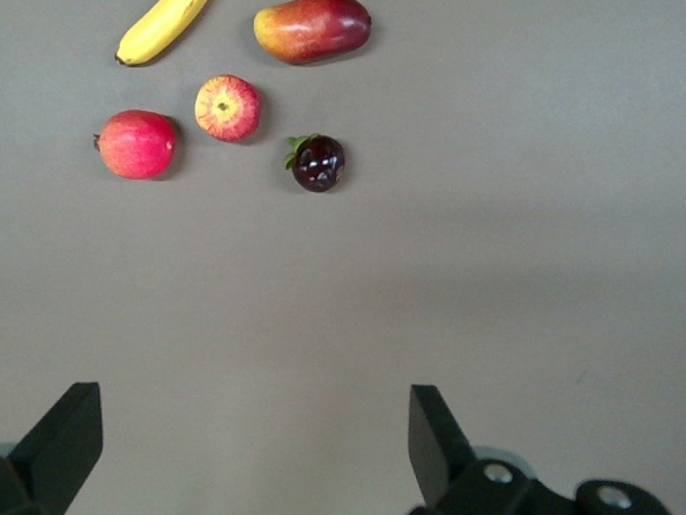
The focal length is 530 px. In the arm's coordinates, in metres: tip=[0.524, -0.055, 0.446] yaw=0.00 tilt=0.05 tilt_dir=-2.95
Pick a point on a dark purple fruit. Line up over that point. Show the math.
Dark purple fruit: at (318, 160)
Spot straight below the gripper: (300, 228)
Gap right in the image ~ 0.021 m
Gap up in the image ~ 0.079 m
Image right, in the arm's axes = (cos(yaw), sin(yaw)) = (cos(0.00), sin(0.00)) = (1.000, 0.000)
Image up, in the arm's axes = (-sin(yaw), cos(yaw)) = (0.000, 1.000)
Move = gap right * image right + gap up * image up = 0.021 * (1.000, 0.000) + 0.079 * (0.000, 1.000) = (0.021, 0.079) m
New position = tip + move = (0.524, -0.055) + (0.021, 0.079) = (0.545, 0.024) m
Distance to move = sqrt(0.021**2 + 0.079**2) = 0.082 m
Lined up before moving (within 0.02 m)? 0.082 >= 0.02, so no
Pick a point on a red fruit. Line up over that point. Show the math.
Red fruit: at (135, 143)
Spot straight below the gripper: (300, 228)
Gap right in the image ~ -0.168 m
Gap up in the image ~ 0.100 m
Image right, in the arm's axes = (cos(yaw), sin(yaw)) = (cos(0.00), sin(0.00)) = (1.000, 0.000)
Image up, in the arm's axes = (-sin(yaw), cos(yaw)) = (0.000, 1.000)
Move = gap right * image right + gap up * image up = -0.168 * (1.000, 0.000) + 0.100 * (0.000, 1.000) = (-0.168, 0.100) m
New position = tip + move = (0.524, -0.055) + (-0.168, 0.100) = (0.356, 0.045) m
Distance to move = sqrt((-0.168)**2 + 0.100**2) = 0.196 m
Lined up before moving (within 0.02 m)? 0.196 >= 0.02, so no
